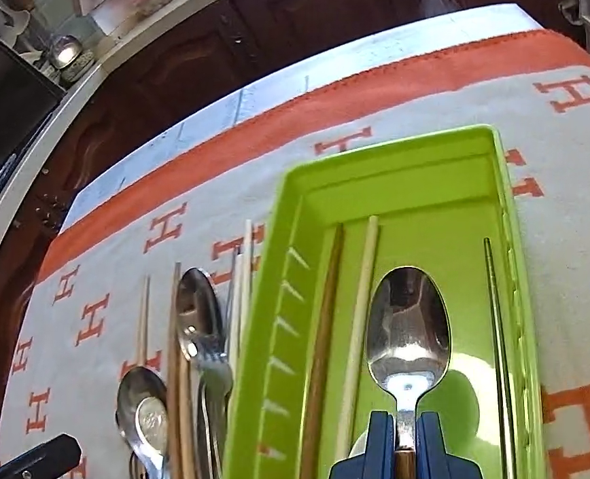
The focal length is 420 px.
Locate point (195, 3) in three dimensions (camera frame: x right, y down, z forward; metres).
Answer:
(-0.249, -0.528, 0.809)

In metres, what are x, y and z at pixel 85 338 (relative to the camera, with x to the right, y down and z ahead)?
(-0.197, 0.078, 0.344)

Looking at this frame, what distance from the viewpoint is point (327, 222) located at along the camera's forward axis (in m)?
0.251

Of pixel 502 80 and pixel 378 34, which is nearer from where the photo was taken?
pixel 502 80

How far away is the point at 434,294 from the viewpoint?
139 mm

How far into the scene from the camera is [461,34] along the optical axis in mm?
362

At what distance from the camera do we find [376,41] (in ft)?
1.396

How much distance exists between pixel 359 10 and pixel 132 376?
2.781 feet

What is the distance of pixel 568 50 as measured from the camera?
0.901ft

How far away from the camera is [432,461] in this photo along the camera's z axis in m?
0.082

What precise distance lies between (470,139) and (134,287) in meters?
0.282

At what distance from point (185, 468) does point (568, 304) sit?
0.704 feet

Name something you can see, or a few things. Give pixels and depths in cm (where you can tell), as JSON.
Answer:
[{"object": "brown chopstick", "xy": [323, 361], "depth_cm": 19.8}, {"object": "wooden-handled spoon", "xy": [408, 327], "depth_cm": 13.0}, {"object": "cream chopstick", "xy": [359, 334]}, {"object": "thin metal chopstick", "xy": [499, 348], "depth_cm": 15.9}]

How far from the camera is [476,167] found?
0.202m

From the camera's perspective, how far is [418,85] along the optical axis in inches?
12.59

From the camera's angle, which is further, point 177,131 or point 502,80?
point 177,131

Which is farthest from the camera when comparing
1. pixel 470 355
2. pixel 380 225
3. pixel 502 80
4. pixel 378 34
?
pixel 378 34

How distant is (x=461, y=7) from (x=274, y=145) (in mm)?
704
